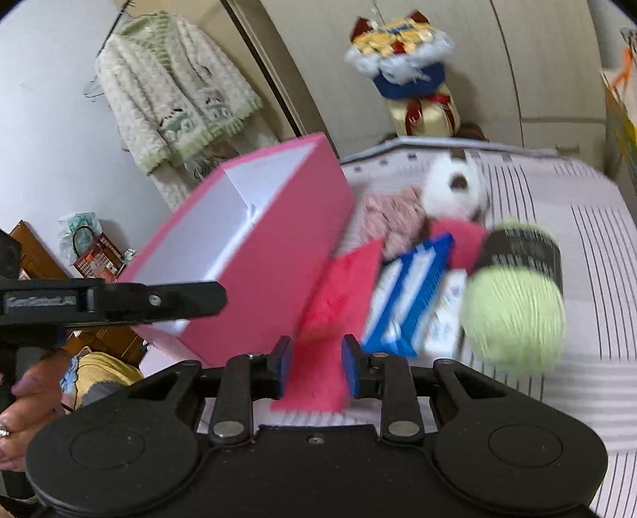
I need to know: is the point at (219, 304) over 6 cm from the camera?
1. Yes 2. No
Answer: 1.
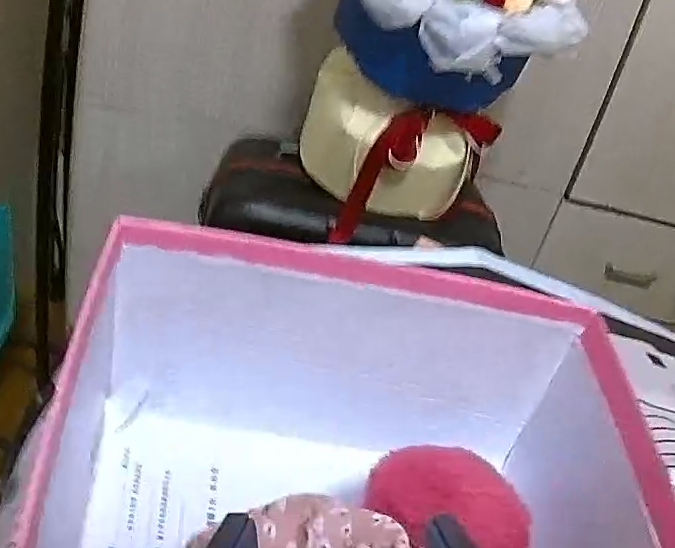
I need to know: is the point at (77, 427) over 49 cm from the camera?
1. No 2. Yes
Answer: 1.
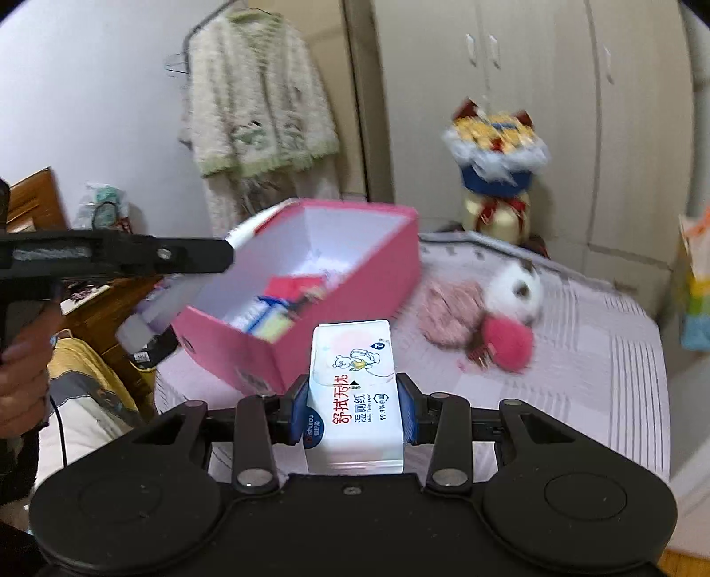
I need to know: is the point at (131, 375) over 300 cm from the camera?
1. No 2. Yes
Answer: 1.
